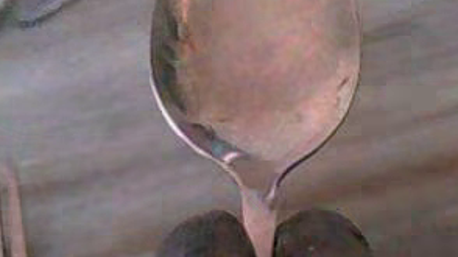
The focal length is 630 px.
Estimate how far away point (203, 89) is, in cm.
12.1
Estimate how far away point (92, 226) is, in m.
0.166
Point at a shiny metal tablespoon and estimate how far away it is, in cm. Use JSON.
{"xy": [254, 16], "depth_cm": 12.0}
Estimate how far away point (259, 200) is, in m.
0.117
